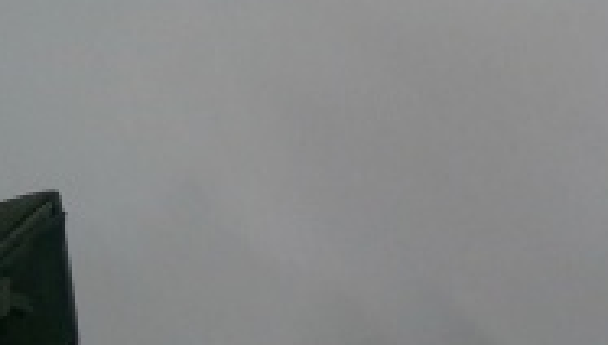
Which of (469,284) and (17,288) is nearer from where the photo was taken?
(17,288)

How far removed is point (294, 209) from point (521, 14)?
3.29 inches

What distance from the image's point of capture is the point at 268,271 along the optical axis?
0.152m

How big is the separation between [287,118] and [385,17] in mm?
41

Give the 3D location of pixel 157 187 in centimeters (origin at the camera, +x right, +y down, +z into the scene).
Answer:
(-3.3, 0.3, 16.5)

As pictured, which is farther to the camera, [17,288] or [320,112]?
[320,112]

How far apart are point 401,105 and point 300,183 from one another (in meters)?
0.033

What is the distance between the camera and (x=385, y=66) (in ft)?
0.589

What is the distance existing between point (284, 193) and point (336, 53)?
4.3 cm

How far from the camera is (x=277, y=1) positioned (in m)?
0.193

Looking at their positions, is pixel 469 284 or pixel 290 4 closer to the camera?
pixel 469 284

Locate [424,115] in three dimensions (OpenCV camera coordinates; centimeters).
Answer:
(3.0, -1.4, 17.1)

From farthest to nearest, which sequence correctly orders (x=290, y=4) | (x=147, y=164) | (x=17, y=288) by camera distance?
(x=290, y=4)
(x=147, y=164)
(x=17, y=288)

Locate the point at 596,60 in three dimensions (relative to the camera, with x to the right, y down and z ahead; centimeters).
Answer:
(7.6, -2.9, 17.7)

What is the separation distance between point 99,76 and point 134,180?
0.109 ft

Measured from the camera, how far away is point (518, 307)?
0.475 ft

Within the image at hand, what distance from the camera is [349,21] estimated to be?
18.8cm

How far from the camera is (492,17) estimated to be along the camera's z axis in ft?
0.612

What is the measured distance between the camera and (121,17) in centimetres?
19.3

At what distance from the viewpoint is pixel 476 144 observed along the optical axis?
0.166m

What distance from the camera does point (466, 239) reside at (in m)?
0.153

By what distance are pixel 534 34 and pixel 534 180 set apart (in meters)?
0.045

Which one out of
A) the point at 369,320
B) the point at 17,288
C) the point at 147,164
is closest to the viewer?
the point at 17,288
